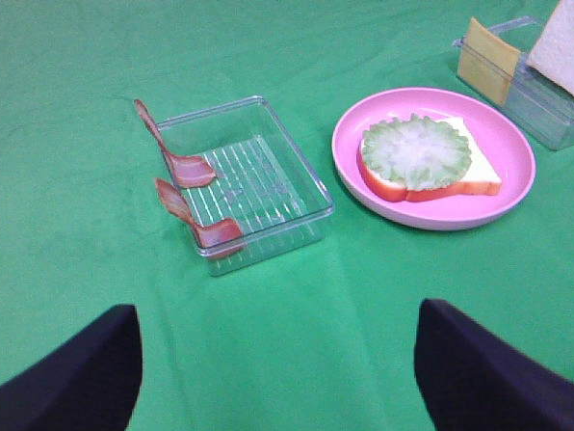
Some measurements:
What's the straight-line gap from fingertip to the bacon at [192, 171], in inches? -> 17.0 in
